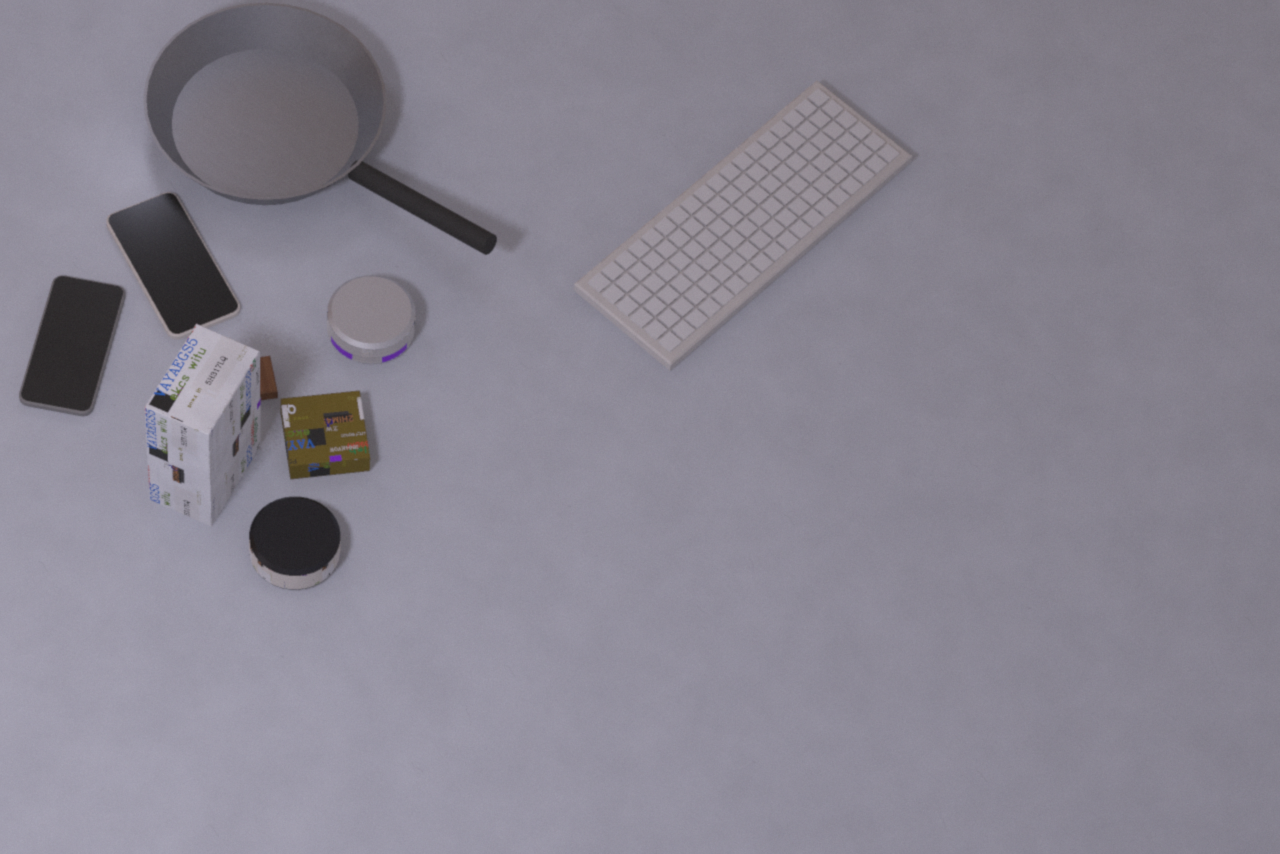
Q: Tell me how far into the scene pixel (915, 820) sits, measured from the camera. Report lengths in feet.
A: 11.8
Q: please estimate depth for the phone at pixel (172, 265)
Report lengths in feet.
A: 12.6
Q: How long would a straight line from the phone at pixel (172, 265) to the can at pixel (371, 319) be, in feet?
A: 0.7
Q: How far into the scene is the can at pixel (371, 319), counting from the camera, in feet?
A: 12.4
